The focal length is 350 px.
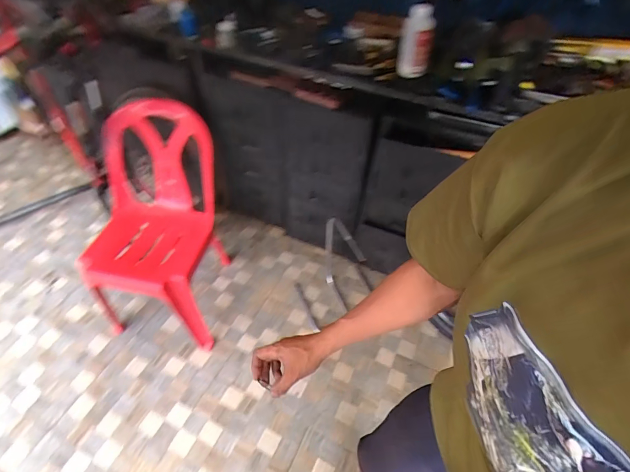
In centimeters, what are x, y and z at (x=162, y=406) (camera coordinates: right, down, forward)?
(-55.7, 62.2, 127.6)

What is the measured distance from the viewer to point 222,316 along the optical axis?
1507mm

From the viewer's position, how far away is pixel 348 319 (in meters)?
0.560

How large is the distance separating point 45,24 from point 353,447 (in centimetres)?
161.5

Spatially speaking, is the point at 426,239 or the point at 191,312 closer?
the point at 426,239

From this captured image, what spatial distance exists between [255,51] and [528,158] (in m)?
1.291

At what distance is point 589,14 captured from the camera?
103.9 centimetres

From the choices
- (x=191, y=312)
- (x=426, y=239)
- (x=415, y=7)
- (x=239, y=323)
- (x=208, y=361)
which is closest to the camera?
(x=426, y=239)

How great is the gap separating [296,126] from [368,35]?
46.3 centimetres

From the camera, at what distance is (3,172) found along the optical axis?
2.082 metres

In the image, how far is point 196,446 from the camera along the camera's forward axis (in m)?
1.177

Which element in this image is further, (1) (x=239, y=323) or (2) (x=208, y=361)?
(1) (x=239, y=323)

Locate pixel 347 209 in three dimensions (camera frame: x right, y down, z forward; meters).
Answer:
(0.133, -0.109, 1.444)

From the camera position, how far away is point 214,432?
3.984 ft

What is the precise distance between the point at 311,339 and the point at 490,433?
1.012ft

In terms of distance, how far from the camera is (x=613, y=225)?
0.597 ft

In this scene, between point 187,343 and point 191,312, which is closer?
point 191,312

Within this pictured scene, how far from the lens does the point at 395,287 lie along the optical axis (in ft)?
1.647

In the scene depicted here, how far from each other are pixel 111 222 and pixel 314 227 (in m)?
0.848

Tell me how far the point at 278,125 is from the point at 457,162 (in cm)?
70.1

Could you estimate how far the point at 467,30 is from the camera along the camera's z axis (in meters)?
1.141

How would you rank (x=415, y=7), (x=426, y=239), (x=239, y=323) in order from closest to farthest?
(x=426, y=239)
(x=415, y=7)
(x=239, y=323)

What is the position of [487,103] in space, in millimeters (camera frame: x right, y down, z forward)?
(501, -387, 1017)
